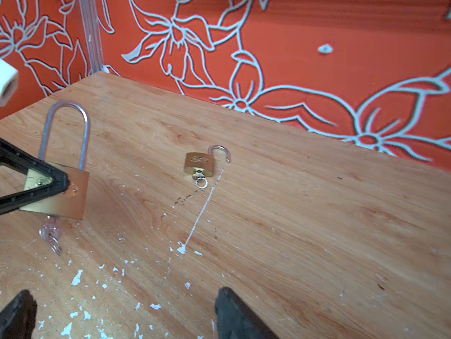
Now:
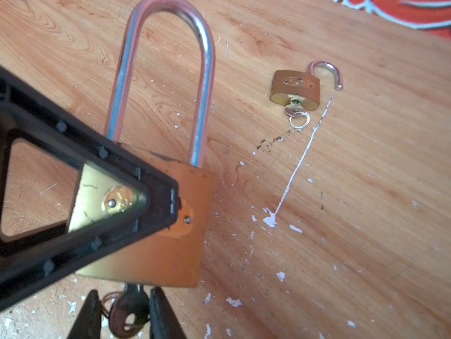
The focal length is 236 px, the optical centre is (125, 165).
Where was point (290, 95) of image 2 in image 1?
[194, 168]
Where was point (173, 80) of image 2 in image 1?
[121, 163]
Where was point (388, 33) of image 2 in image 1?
[259, 126]
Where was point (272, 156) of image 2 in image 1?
[184, 207]
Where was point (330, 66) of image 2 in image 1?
[222, 148]
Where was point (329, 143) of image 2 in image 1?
[221, 196]
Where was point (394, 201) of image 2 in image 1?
[261, 228]
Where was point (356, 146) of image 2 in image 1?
[238, 196]
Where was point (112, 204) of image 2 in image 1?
moved
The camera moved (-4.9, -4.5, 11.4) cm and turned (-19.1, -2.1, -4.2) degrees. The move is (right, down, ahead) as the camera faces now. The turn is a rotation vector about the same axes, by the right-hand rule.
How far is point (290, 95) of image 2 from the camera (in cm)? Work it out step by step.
In image 1: (194, 168)
Lens distortion: small, but non-square pixels can throw off triangulation
Depth ≈ 26.6 cm
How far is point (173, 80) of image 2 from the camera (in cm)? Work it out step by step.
In image 1: (121, 163)
Lens distortion: small, but non-square pixels can throw off triangulation
Depth ≈ 31.3 cm
